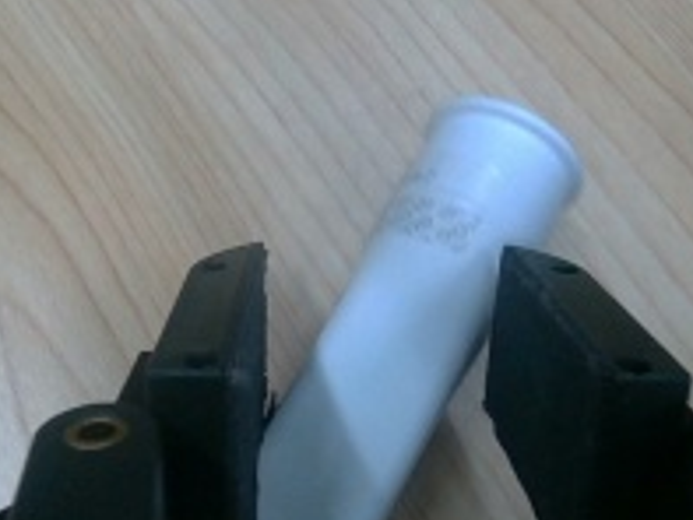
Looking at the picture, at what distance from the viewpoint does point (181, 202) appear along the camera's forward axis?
132 millimetres

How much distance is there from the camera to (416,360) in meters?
0.092

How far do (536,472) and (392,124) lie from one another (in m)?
0.076

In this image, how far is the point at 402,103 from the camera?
0.145 metres

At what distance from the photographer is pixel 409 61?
5.86 inches

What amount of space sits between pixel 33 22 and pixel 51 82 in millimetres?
15

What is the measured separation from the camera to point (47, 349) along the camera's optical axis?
0.119 metres

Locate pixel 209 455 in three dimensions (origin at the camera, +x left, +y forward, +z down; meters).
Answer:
(0.013, 0.071, 0.018)

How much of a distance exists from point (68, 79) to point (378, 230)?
7.3cm

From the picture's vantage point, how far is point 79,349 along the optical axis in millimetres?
120

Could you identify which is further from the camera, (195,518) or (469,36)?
(469,36)

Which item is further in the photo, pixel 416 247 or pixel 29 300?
pixel 29 300

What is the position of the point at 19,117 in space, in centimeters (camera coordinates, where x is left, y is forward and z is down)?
(5.9, 13.6, -2.6)

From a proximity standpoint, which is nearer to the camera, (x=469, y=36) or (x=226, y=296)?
(x=226, y=296)

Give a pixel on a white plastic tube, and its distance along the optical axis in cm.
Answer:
(476,187), 9.9 cm

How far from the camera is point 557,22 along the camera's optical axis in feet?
0.513

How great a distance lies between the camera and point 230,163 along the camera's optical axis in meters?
0.136

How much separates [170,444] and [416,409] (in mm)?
32
